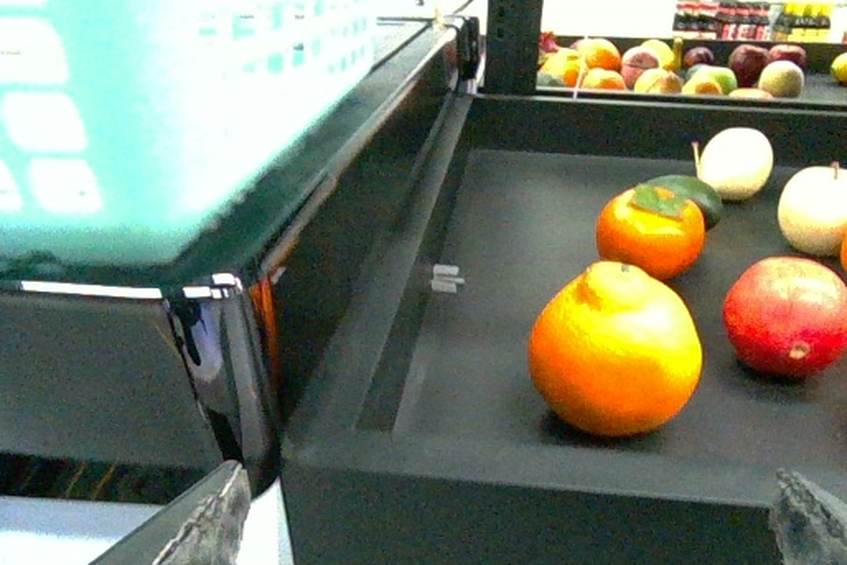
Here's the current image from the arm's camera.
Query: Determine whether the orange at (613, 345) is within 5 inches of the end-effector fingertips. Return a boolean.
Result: false
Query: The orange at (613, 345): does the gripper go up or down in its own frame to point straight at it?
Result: down
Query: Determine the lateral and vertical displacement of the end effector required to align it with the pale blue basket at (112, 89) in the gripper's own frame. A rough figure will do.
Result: left: 4 inches, then up: 2 inches
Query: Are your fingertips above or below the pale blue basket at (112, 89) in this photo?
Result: below
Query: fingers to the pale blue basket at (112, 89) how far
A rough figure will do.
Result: about 5 inches
